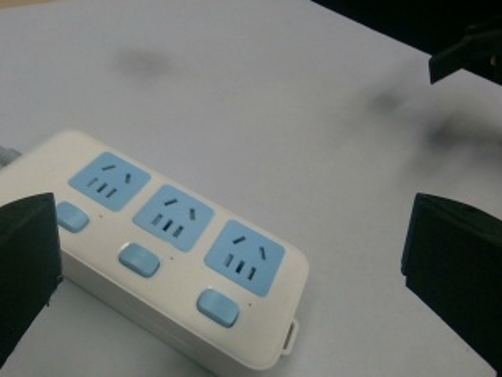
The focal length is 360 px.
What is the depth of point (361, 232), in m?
0.24
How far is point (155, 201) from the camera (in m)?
0.19
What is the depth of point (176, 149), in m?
0.27
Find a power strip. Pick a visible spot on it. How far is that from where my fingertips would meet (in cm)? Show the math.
Where the fingertips would meet: at (229, 204), depth: about 11.4 cm
Power strip: at (193, 271), depth: about 16.7 cm
Forward = object depth - fingertip depth = 16.7 - 11.4 = 5.3 cm
Right of the fingertips: about -1.2 cm
Down from the fingertips: about 3.5 cm
Straight-line distance = sqrt(forward^2 + right^2 + down^2) = sqrt(5.3^2 + (-1.2)^2 + 3.5^2) = 6.5 cm
